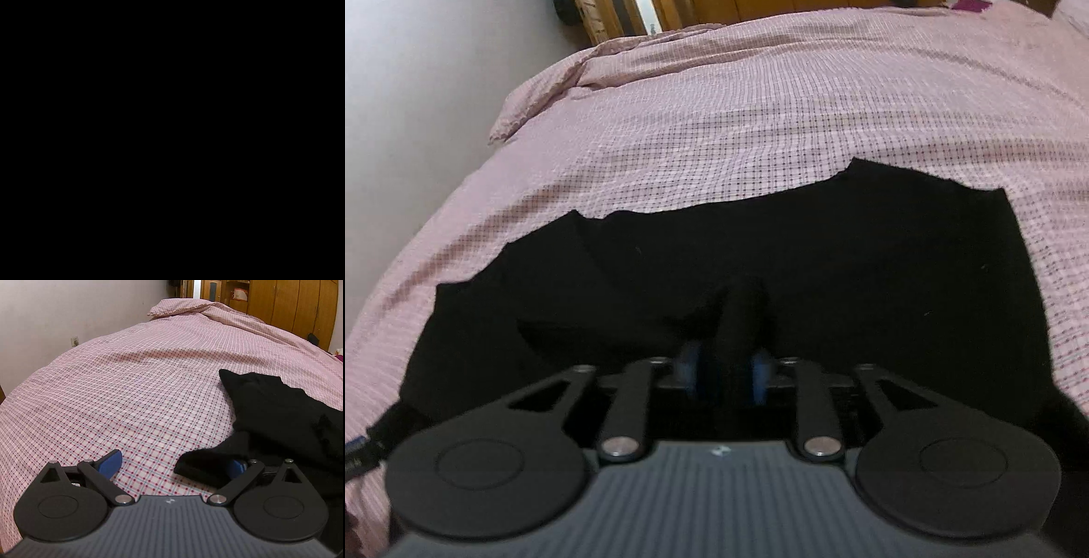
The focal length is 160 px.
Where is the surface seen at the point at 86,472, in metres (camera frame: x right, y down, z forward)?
(-0.049, 0.034, 0.079)

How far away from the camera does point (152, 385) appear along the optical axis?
0.25 meters

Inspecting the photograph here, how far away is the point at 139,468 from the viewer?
149 mm

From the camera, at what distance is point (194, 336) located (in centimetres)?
48.7

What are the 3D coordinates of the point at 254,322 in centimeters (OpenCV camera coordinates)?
(49.8, -55.5, 75.4)

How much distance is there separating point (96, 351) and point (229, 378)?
1.093ft

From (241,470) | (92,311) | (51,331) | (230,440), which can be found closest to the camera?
(241,470)

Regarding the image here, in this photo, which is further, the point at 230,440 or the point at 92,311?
the point at 92,311

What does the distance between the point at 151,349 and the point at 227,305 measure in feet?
9.80

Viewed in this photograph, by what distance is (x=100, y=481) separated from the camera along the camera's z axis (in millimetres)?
72

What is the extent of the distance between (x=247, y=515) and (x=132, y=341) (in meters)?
0.48

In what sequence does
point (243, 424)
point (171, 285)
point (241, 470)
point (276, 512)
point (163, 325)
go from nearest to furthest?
point (276, 512) → point (241, 470) → point (243, 424) → point (163, 325) → point (171, 285)

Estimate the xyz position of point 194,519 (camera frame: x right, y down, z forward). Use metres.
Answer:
(0.008, 0.038, 0.049)

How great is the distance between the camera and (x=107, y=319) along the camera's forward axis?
1.54m

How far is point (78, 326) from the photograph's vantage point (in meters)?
1.24

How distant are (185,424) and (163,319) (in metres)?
0.77

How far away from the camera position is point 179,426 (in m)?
0.19

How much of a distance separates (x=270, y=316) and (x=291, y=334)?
1794 mm

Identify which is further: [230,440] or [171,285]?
[171,285]

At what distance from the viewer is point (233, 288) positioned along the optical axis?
2143mm

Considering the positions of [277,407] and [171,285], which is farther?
[171,285]

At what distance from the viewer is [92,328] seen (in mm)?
1402

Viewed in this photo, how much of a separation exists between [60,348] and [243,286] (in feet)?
9.80
